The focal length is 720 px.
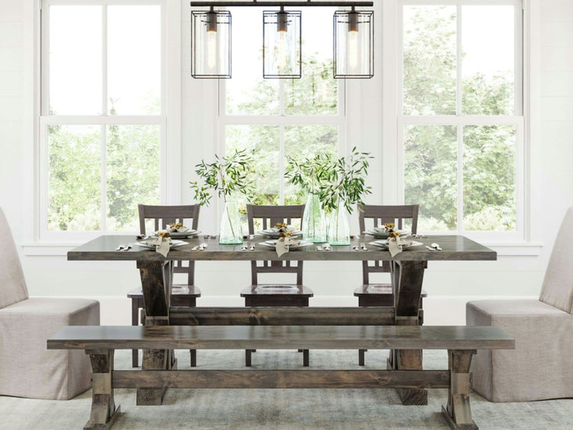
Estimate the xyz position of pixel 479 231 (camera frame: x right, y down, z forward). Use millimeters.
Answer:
(1489, 130, 5575)

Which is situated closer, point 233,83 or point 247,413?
point 247,413

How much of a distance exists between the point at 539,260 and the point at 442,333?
253 centimetres

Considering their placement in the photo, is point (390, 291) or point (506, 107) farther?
point (506, 107)

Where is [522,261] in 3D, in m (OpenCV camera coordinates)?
(1.79, 0.35, 5.51)

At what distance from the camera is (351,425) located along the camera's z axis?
11.0ft

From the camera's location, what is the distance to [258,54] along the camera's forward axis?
18.1 feet

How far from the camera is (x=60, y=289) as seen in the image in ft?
18.1

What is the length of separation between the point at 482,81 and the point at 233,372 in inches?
131

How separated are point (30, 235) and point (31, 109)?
0.95 metres

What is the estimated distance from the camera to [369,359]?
15.3ft

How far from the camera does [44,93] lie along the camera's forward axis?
18.1 ft

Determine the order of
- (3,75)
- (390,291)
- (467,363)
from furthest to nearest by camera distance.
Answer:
(3,75) > (390,291) > (467,363)

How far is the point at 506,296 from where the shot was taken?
5.53 m

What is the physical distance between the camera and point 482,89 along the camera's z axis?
18.2 ft

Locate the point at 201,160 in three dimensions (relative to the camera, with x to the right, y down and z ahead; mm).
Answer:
(-648, -415, 5480)

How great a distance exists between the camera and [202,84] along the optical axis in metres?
5.45

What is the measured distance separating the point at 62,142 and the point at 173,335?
2.79 m

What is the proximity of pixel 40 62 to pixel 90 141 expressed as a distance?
27.7 inches

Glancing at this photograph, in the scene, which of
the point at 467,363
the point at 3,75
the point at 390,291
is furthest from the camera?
the point at 3,75

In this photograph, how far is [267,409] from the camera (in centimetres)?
358

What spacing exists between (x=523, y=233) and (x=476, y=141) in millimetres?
793

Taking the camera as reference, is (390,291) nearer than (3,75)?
Yes
